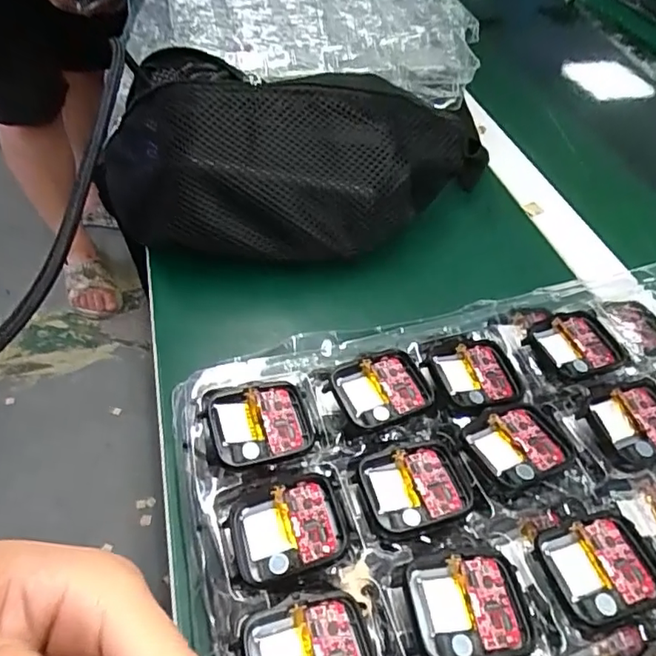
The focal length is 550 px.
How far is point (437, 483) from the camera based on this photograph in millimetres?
236

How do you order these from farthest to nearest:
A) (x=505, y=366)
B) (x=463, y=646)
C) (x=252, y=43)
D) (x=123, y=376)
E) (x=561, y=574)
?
(x=123, y=376)
(x=252, y=43)
(x=505, y=366)
(x=561, y=574)
(x=463, y=646)

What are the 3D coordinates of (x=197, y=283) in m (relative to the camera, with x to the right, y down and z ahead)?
(-0.092, -0.032, 0.390)

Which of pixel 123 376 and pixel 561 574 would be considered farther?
pixel 123 376

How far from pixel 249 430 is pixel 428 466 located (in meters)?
0.080

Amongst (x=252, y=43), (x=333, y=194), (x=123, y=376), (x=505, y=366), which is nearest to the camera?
(x=505, y=366)

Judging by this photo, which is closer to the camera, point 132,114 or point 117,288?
point 132,114

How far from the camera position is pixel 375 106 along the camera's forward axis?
36.5 centimetres

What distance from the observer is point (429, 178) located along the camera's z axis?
1.264 feet

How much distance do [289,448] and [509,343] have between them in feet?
0.433

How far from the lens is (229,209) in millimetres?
358

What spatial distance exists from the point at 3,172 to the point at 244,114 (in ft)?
4.020

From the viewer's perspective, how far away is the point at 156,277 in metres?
0.392

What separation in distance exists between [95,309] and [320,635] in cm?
117.9

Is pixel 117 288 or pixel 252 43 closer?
pixel 252 43

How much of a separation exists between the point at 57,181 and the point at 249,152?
1.137m

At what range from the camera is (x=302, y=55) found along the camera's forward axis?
19.39 inches

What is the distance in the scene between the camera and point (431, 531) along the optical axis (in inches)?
8.67

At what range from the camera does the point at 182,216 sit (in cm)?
36.3

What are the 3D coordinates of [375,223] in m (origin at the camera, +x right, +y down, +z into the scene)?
(0.032, -0.069, 0.366)

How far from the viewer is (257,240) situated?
1.208 feet

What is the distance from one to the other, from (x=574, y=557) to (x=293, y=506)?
112 millimetres

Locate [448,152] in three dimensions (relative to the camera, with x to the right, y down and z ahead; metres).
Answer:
(0.085, -0.124, 0.390)
